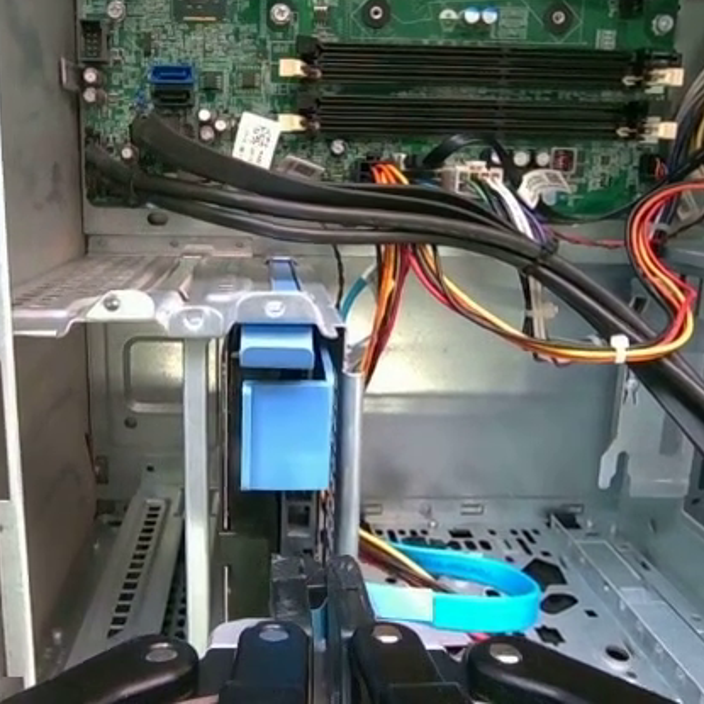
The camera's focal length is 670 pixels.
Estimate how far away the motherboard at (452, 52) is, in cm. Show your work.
Real size ≈ 23.7 cm
Opposite edges: (82, 52), (672, 52)
Size in the image = 672 − 82 = 590 px
Depth = focal length × real size ÷ size in the image = 670 × 23.7 ÷ 590 = 26.9 cm
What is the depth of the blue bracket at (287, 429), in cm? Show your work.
Real size ≈ 4.0 cm
Opposite edges: (287, 324), (287, 489)
Size in the image = 489 − 324 = 165 px
Depth = focal length × real size ÷ size in the image = 670 × 4.0 ÷ 165 = 16.2 cm
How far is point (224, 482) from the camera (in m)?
0.161
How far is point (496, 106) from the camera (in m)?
0.274
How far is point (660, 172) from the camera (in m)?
0.273
